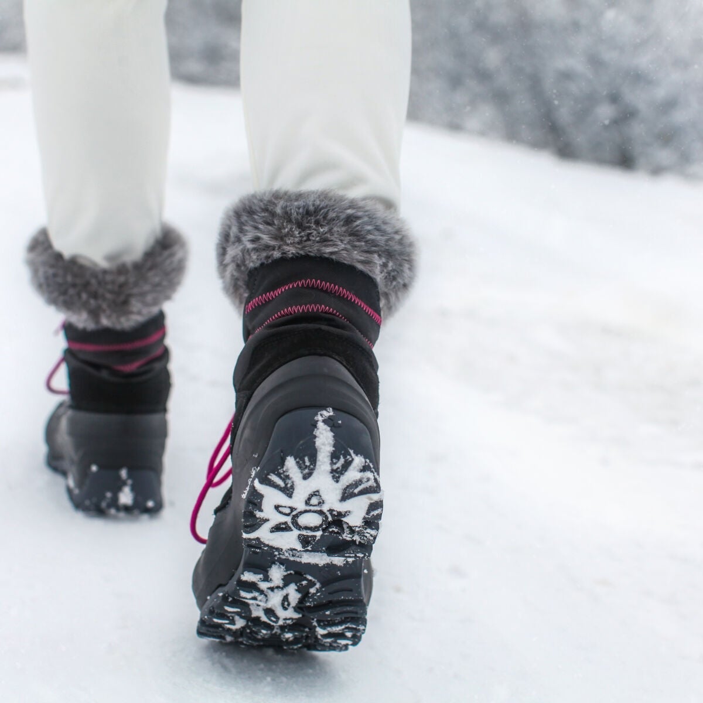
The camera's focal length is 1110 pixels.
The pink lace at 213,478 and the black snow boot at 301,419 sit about 172 mm from each other.
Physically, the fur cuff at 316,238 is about 134 mm in length.
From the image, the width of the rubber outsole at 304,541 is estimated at 80 mm.
